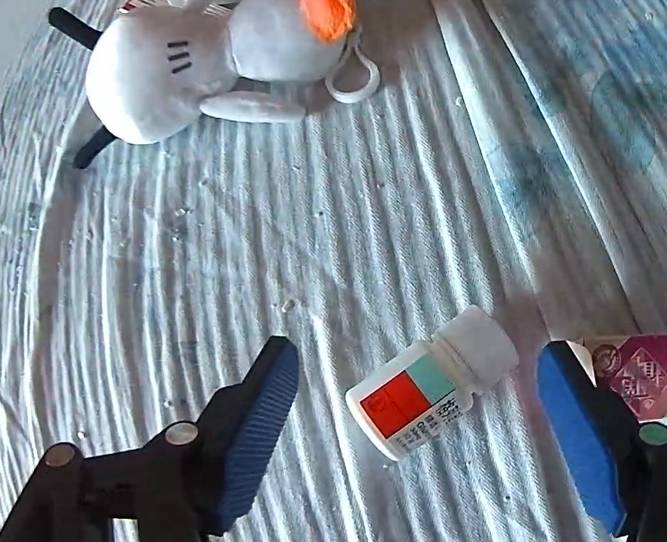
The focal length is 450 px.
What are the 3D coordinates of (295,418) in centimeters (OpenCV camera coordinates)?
(-1.4, 5.0, 14.7)

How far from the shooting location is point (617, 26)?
154mm

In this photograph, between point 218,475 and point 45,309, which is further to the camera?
point 45,309

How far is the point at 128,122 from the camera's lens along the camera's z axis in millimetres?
160

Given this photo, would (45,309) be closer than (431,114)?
No

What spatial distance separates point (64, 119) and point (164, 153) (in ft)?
0.325

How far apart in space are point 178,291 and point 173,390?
3.9 cm

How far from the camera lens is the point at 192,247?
6.86 inches

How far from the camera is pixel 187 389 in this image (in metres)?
0.160

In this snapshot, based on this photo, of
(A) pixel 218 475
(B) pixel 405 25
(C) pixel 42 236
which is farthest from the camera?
(C) pixel 42 236

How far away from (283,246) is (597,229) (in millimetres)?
114

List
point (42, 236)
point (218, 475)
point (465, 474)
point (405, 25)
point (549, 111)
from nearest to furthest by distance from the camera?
point (218, 475) → point (465, 474) → point (549, 111) → point (405, 25) → point (42, 236)

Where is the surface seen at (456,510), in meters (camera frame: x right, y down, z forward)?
(0.036, 0.079, 0.126)

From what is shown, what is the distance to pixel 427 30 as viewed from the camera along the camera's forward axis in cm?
17.5

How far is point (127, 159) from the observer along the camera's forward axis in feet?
0.649

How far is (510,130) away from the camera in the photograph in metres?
0.152

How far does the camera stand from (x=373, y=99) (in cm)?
17.2

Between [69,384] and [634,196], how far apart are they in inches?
9.86

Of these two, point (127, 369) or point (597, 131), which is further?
point (127, 369)

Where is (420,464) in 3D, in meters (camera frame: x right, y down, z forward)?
(0.026, 0.063, 0.133)

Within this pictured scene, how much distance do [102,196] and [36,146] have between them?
0.287 ft

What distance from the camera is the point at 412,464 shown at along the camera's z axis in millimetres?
134

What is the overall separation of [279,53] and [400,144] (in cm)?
5.8
